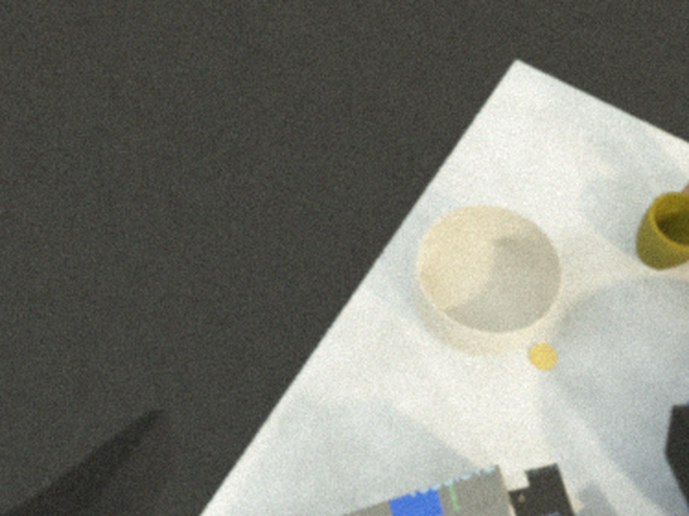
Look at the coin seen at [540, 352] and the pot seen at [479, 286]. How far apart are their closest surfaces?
8 mm
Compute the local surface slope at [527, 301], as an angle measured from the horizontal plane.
0 deg
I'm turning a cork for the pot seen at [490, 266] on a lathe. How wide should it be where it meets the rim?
116 mm
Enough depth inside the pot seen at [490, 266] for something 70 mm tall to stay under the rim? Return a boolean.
False
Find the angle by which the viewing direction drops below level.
60 deg
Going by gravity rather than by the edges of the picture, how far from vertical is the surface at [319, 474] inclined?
90 deg
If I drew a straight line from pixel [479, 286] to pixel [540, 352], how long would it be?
77 mm
